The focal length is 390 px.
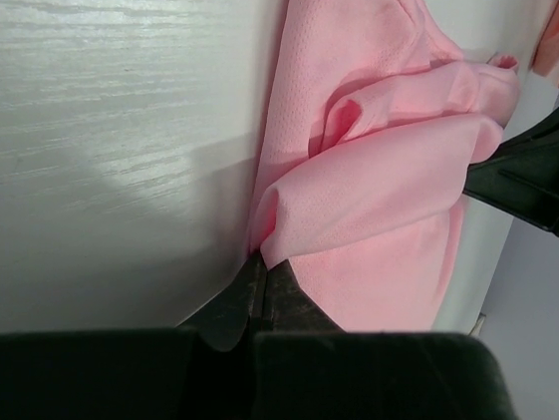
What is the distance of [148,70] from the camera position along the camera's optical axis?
87 mm

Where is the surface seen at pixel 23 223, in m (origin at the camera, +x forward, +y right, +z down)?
(0.080, -0.053, 0.003)

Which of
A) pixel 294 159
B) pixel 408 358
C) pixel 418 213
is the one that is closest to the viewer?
pixel 408 358

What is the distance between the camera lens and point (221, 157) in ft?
0.366

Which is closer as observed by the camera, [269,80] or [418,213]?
[269,80]

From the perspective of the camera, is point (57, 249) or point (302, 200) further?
point (302, 200)

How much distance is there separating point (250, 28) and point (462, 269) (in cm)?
43.7

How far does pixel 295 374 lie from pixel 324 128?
0.409ft

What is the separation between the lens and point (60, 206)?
3.31 inches

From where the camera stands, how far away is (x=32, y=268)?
85mm

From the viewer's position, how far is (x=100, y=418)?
30 mm

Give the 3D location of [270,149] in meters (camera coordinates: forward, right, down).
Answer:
(0.130, -0.003, -0.020)

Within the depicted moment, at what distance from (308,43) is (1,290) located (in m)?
0.104

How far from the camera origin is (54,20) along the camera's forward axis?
2.78 inches

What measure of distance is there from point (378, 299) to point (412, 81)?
0.115 metres

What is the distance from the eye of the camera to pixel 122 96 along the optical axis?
8.4 cm

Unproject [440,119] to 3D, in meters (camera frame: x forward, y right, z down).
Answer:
(0.201, 0.084, -0.047)

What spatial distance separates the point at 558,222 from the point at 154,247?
0.891 feet

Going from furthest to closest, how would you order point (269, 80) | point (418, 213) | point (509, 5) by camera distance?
point (509, 5) → point (418, 213) → point (269, 80)

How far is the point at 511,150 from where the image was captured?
10.22 inches

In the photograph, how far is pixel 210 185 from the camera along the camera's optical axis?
113mm
